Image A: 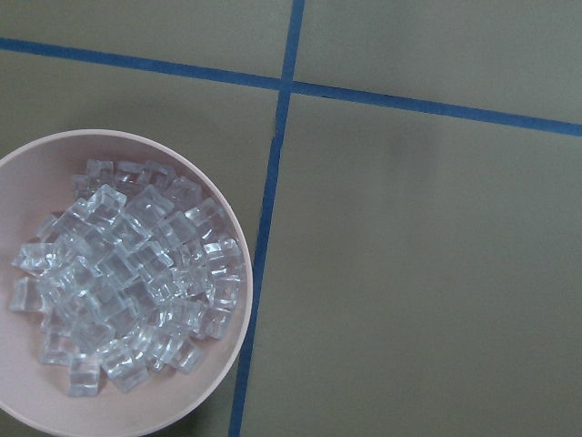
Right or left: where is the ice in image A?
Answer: left
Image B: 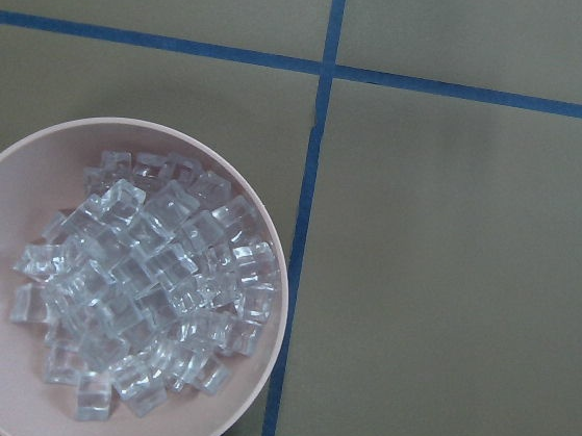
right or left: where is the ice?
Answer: left
